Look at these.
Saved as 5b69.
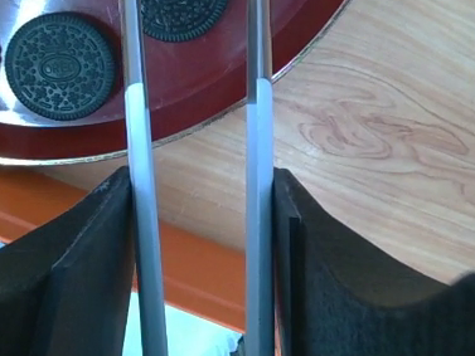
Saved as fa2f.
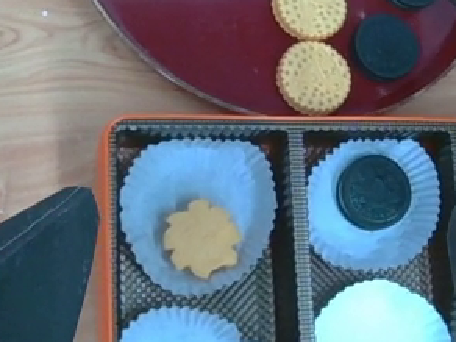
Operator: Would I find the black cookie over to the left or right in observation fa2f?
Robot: Right
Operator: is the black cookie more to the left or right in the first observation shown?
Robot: Left
